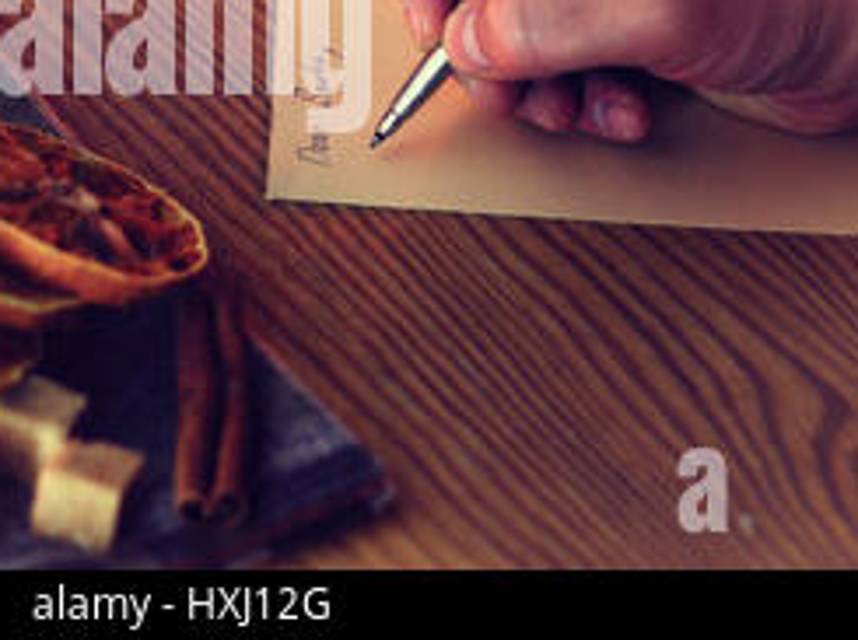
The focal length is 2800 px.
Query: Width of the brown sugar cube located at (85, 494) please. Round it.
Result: Approx. 2 centimeters
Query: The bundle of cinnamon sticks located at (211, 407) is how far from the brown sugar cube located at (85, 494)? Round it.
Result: Approx. 4 centimeters
